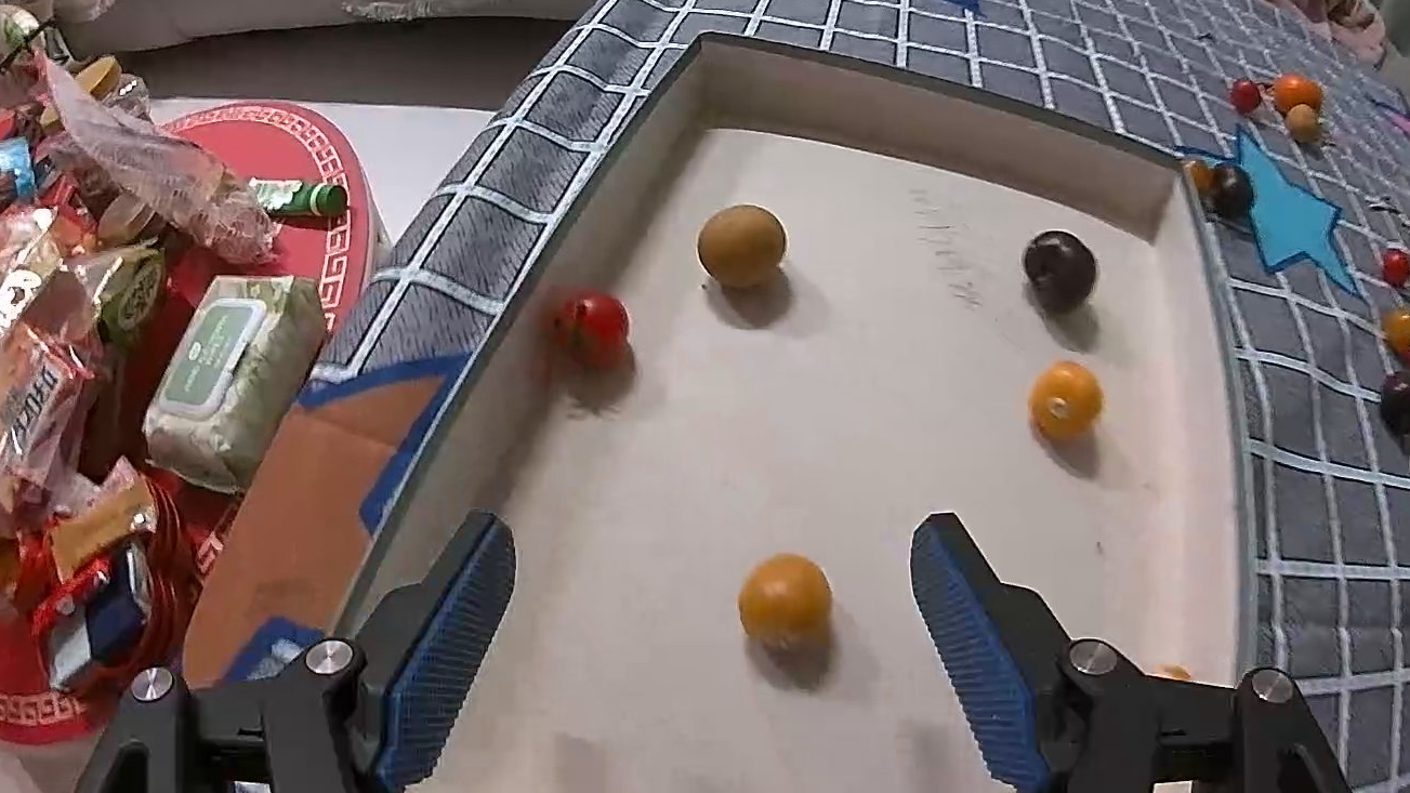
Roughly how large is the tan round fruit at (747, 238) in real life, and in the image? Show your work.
Real span ≈ 2.6 cm
Endpoints: (711, 275), (772, 214)
Span in pixels = √((772 - 711)² + (275 - 214)²) = 86 px
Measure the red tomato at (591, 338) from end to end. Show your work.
Real span ≈ 2.1 cm
Endpoints: (591, 292), (591, 367)
Span in pixels = 367 - 292 = 75 px
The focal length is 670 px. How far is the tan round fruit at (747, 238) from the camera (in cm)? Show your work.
Depth = focal length × real span / span in pixels = 670 × 2.6 / 86 = 20.3 cm
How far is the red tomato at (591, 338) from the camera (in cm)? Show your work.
Depth = focal length × real span / span in pixels = 670 × 2.1 / 75 = 18.8 cm
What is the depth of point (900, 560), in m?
0.160
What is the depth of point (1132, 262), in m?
0.221
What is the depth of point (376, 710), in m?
0.063
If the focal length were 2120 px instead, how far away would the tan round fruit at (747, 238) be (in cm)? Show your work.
Depth = focal length × real span / span in pixels = 2120 × 2.6 / 86 = 64.1 cm
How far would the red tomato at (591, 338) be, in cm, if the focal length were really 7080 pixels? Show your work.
Depth = focal length × real span / span in pixels = 7080 × 2.1 / 75 = 198.2 cm
